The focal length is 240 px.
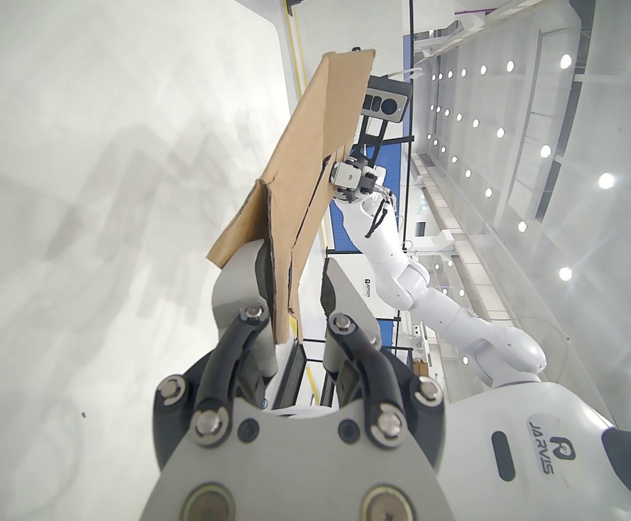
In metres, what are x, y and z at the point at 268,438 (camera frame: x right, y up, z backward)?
(-0.008, -0.042, -0.055)

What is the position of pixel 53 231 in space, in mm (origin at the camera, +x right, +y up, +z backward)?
(-159, 21, -141)

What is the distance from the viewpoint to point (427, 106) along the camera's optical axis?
5.883 metres

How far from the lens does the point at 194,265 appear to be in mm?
271

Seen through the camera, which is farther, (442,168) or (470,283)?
(442,168)

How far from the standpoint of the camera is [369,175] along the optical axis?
0.268 m

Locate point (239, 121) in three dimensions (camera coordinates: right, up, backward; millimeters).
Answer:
(-94, 219, -354)

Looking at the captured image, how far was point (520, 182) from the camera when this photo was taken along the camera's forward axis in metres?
4.018

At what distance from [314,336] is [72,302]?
2.949 meters

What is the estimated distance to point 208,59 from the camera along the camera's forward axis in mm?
278

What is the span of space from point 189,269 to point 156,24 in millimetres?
241

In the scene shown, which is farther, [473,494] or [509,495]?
[473,494]

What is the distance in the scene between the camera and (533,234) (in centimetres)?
387.0

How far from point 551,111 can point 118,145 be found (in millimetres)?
5472

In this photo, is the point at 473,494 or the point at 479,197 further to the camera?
the point at 479,197

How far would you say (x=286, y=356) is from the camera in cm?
215.5

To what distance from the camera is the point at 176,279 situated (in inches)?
9.63

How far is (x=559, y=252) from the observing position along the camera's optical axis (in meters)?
3.383

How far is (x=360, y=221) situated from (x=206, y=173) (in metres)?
0.253

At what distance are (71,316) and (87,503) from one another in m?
0.142

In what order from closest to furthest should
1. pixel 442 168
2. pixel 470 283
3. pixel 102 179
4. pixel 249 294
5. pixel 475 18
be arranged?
pixel 249 294, pixel 102 179, pixel 475 18, pixel 470 283, pixel 442 168

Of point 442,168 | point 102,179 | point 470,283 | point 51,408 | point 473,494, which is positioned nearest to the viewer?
point 51,408

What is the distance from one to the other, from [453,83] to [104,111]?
7785 millimetres
